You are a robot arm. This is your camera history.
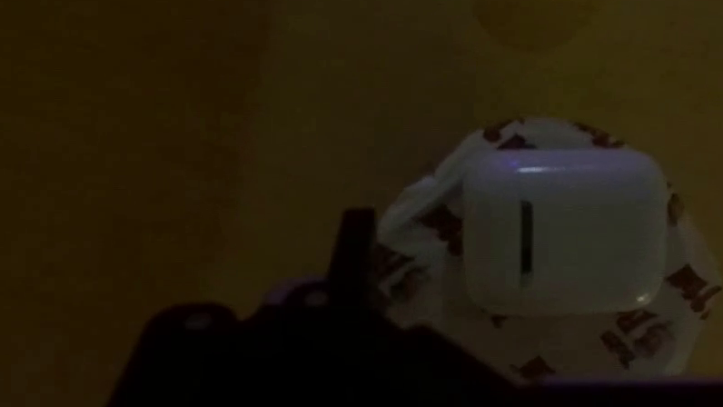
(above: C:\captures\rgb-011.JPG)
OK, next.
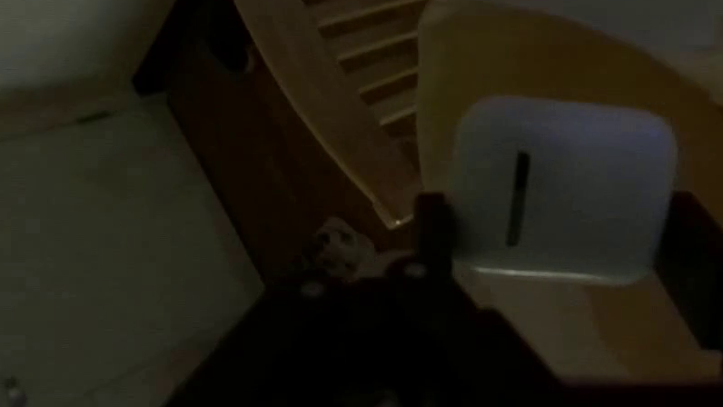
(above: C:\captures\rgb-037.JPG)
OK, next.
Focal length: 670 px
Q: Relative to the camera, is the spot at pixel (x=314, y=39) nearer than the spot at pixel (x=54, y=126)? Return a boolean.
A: True
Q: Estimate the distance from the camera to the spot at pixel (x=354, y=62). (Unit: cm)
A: 73.5 centimetres.
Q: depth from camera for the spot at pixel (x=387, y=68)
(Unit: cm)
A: 71.8 centimetres.
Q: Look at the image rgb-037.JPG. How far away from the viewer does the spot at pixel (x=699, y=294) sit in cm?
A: 13.6 centimetres.
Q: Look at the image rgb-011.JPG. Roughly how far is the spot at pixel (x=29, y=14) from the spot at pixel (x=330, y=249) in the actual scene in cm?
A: 14.3 centimetres.
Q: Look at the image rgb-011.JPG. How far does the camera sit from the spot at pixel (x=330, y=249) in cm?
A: 27.1 centimetres.
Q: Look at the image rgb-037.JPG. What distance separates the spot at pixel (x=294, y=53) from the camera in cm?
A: 67.0 centimetres.
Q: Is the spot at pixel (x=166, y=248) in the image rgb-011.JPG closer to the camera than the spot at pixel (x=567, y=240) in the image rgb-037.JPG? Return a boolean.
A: False
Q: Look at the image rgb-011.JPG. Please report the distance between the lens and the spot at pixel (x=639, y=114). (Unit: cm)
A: 25.8 centimetres.
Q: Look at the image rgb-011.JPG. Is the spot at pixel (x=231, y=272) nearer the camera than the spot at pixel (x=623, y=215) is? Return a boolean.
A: False
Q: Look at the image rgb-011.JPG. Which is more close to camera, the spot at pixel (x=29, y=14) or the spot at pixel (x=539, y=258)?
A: The spot at pixel (x=539, y=258).
